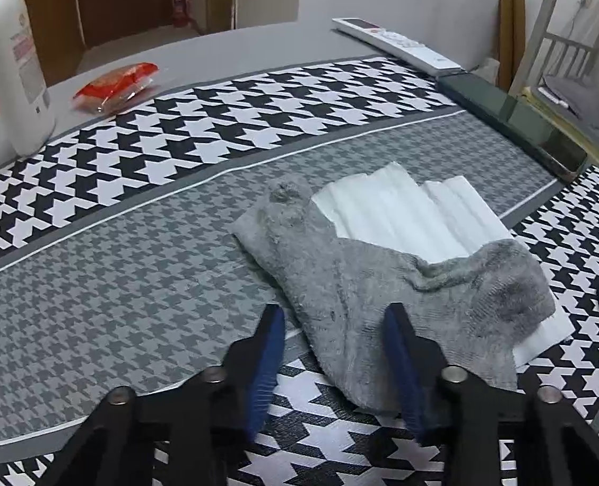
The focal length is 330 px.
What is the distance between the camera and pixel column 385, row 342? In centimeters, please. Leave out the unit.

11

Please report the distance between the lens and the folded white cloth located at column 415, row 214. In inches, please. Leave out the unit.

6

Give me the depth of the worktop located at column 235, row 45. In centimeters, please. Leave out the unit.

32

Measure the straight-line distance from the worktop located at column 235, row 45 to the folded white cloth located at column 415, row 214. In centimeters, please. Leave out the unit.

30

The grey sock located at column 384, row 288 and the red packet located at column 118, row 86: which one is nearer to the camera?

grey sock

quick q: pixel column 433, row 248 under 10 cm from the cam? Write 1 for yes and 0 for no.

0

